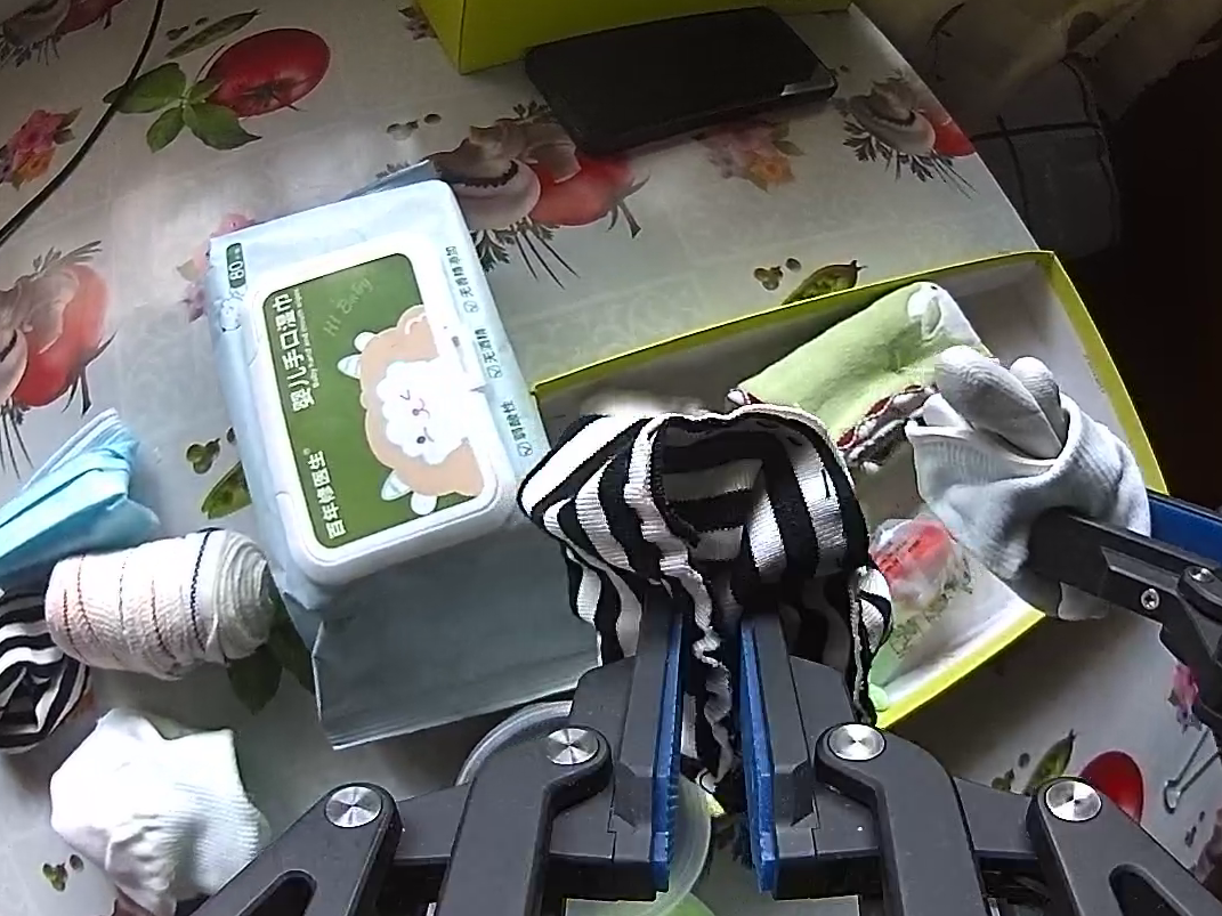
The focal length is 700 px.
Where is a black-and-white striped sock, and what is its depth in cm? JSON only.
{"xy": [709, 520], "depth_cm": 10.8}
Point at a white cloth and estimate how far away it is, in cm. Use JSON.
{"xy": [1001, 448], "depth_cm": 17.1}
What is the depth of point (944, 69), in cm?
48.3
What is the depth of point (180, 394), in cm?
21.4
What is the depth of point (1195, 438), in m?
0.877
